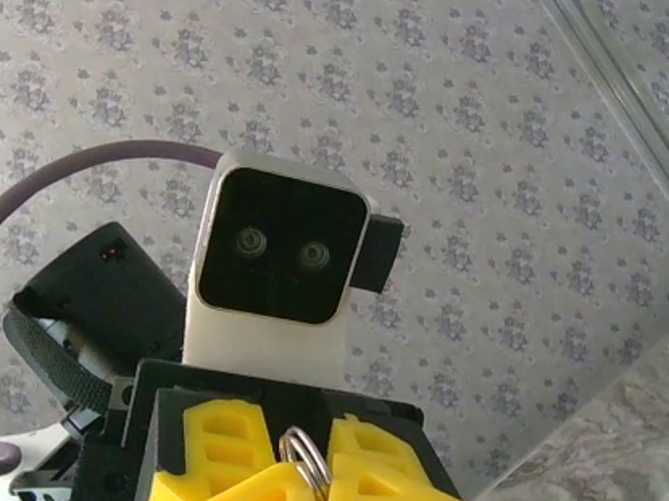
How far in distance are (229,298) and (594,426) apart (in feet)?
2.143

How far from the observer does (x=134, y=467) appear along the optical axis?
0.169 metres

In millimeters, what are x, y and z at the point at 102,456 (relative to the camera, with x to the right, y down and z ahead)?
(-64, 56, 169)

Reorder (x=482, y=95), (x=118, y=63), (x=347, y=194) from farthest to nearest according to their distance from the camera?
(x=482, y=95) → (x=118, y=63) → (x=347, y=194)

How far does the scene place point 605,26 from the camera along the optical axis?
784mm

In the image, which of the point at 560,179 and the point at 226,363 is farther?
the point at 560,179

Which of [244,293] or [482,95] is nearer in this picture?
[244,293]

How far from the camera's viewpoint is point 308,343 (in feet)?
0.606

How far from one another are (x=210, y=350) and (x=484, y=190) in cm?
66.9

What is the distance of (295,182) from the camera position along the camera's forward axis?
171 mm

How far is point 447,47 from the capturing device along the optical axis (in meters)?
0.785

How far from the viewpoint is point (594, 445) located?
689 millimetres

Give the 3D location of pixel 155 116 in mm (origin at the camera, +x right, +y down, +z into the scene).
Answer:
(-208, -156, 726)

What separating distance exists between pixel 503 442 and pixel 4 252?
2.153 feet

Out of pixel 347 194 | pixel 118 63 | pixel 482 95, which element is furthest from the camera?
pixel 482 95

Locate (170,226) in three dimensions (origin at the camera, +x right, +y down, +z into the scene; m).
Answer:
(-0.193, -0.028, 0.732)

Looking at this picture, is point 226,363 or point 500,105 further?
point 500,105

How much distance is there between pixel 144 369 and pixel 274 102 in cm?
61.8

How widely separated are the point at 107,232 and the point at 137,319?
3.7 cm

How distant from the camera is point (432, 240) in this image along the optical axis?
79.1 cm

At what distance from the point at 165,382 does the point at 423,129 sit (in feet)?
2.166

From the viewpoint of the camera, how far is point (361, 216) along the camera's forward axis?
0.582 feet

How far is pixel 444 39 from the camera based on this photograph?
78.4 cm
